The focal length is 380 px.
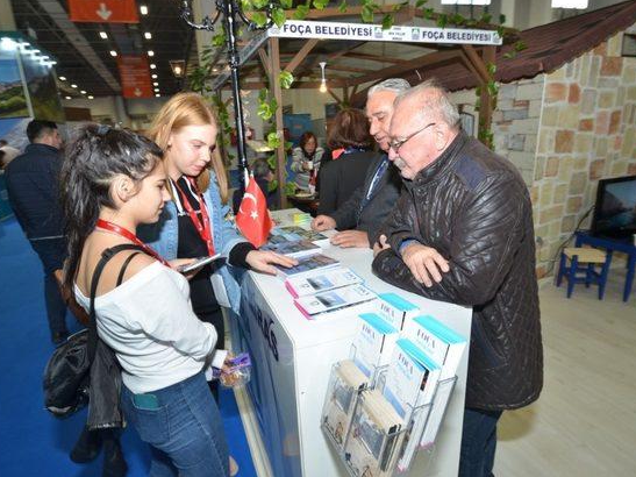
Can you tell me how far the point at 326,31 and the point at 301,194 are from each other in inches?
108

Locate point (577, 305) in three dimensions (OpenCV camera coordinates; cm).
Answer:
(274, 71, 398)

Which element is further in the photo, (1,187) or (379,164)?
(1,187)

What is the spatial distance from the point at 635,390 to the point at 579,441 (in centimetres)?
83

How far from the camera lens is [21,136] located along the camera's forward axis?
31.3ft

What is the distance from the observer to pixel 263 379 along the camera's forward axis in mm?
1661

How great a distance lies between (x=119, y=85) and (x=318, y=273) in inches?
1090

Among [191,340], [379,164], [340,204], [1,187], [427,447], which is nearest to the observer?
[427,447]

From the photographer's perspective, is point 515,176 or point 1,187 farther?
point 1,187

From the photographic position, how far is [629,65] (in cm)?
445

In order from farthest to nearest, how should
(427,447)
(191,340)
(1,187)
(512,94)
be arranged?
(1,187)
(512,94)
(191,340)
(427,447)

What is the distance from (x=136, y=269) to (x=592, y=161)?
5.30 meters

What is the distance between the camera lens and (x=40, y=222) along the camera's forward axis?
10.2ft

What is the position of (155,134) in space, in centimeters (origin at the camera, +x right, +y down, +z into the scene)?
(-64, -41, 148)

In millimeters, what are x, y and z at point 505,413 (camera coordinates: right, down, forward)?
(1268, 1187, 2552)

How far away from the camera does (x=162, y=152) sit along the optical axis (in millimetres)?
1179

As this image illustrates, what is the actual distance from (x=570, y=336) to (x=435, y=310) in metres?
3.05

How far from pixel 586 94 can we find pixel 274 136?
361cm

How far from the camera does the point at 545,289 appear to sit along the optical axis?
4.39 m

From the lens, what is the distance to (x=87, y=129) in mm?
1119

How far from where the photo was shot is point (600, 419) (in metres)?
2.48

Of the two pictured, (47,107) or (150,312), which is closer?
(150,312)

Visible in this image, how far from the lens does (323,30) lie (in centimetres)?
284
